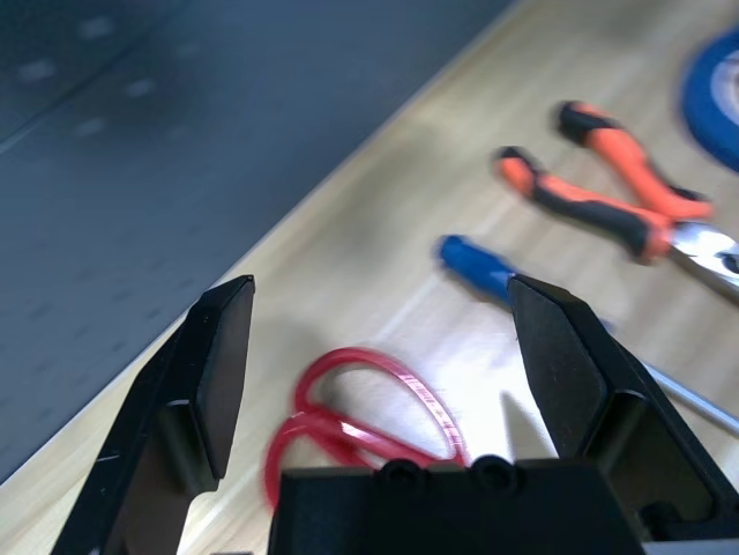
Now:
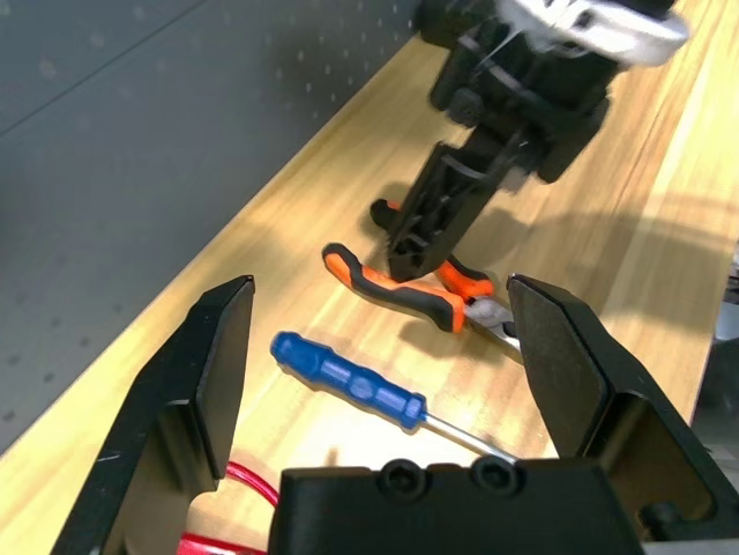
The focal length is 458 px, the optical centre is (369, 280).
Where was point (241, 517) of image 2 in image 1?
[394, 415]
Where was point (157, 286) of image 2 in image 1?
[318, 178]
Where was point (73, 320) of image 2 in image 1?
[244, 200]
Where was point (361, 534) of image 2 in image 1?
on the gripper
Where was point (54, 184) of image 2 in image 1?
[243, 48]
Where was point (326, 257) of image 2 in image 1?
[498, 161]
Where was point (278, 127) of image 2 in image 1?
[455, 11]
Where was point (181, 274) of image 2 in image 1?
[341, 169]
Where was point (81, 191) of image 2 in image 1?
[265, 59]
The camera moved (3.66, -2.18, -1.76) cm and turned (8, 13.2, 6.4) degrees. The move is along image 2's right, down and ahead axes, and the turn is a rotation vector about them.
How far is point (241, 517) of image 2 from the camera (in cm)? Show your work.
Same point in image 1: (394, 415)
Lens distortion: small
Corrected for the turn = (394, 415) rotated by (-8, -13.2, -6.4) degrees = (306, 492)
Shift in x = 306 − 241 = 65 px
Pixels from centre = 306 − 369 = -63 px
Depth = (focal length × move right − pixels from centre × move ahead) / shift = (458 × 3.66 − (-63) × (-1.76)) / 65 = (1676.28 − 110.88) / 65 = 1565.4 / 65 = 24.1 cm
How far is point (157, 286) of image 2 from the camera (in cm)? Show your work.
Same point in image 1: (318, 178)
Lens distortion: small
Corrected for the turn = (318, 178) rotated by (-8, -13.2, -6.4) degrees = (201, 252)
Shift in x = 201 − 157 = 44 px
Pixels from centre = 201 − 369 = -168 px
Depth = (focal length × move right − pixels from centre × move ahead) / shift = (458 × 3.66 − (-168) × (-1.76)) / 44 = (1676.28 − 295.68) / 44 = 1380.6 / 44 = 31.4 cm
